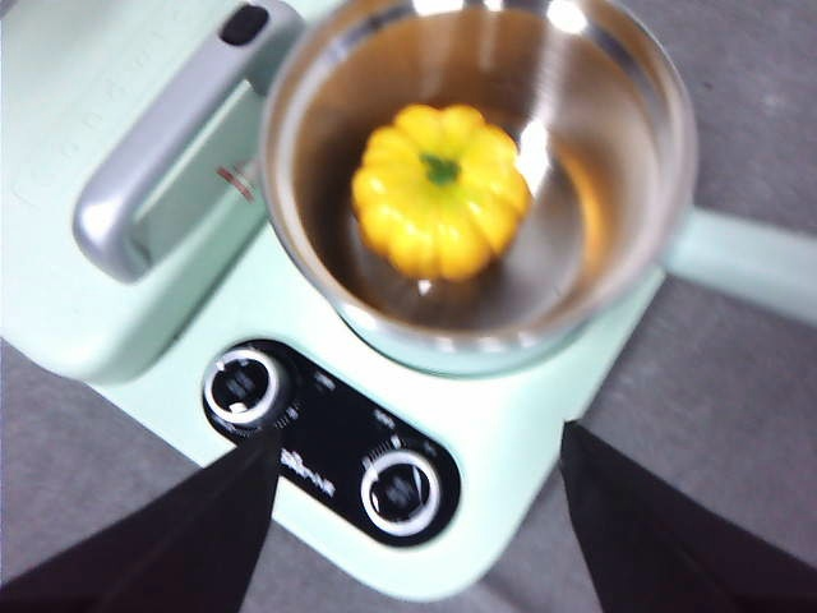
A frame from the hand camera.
### Depth reading at the pumpkin?
Maybe 24 cm.

### Is the pumpkin on the gripper's line, within 2 cm? Yes or no?
no

